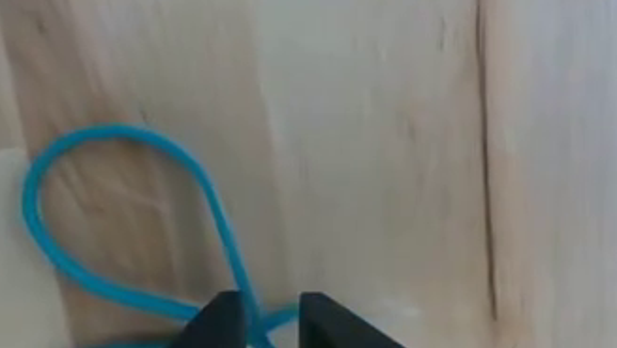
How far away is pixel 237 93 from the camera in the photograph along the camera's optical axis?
0.110 meters

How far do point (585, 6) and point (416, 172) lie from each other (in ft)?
0.132

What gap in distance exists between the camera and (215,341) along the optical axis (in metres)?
0.081

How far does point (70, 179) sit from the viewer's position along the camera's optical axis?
0.108 metres

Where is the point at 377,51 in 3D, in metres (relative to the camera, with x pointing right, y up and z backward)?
(0.012, 0.021, -0.112)

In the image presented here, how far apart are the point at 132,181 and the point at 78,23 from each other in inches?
1.15

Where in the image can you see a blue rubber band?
(121, 243)

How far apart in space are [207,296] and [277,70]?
0.144ft

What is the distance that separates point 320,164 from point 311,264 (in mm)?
19

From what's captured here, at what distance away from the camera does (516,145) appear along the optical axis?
118mm

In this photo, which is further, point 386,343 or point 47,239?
point 47,239

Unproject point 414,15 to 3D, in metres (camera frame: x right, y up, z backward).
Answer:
(0.018, 0.027, -0.112)

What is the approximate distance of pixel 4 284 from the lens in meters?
0.110

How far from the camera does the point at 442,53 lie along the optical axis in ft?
0.374

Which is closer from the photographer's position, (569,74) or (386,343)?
(386,343)

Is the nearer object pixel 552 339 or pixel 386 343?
pixel 386 343

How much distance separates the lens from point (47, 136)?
0.107 m

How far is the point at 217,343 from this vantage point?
80 millimetres
